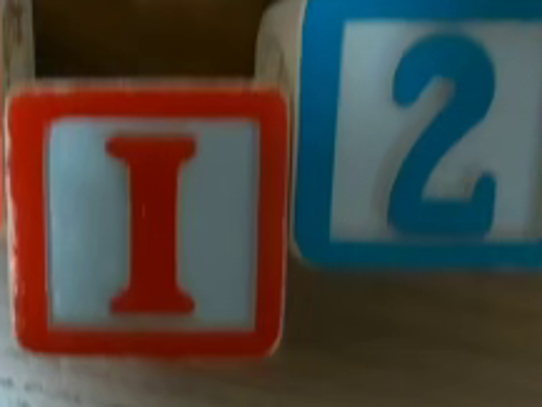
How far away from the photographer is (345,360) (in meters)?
0.124

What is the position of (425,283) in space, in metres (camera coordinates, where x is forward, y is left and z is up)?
(0.124, -0.022, -0.012)

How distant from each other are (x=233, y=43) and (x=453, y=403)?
63 millimetres

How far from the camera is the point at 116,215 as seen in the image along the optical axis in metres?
0.089

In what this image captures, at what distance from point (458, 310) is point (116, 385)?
5.2 centimetres

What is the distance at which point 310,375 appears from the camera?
0.124 meters

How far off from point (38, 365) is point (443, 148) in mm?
65

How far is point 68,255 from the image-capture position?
3.48 inches

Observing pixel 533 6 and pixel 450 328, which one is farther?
pixel 450 328

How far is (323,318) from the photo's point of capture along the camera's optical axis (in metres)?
0.123

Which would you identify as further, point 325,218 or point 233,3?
point 233,3

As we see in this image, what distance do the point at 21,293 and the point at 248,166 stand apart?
0.029 metres

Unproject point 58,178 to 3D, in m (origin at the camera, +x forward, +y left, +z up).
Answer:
(0.086, 0.023, 0.003)

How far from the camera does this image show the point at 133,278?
0.297ft

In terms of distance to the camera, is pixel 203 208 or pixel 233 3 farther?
pixel 233 3

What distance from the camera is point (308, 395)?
4.88 inches

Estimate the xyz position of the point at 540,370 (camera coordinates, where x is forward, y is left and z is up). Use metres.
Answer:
(0.129, -0.040, -0.025)

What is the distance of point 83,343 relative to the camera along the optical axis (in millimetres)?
91

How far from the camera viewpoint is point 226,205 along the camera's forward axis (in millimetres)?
90

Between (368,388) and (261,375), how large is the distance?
16mm

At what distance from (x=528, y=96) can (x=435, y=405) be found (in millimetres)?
54
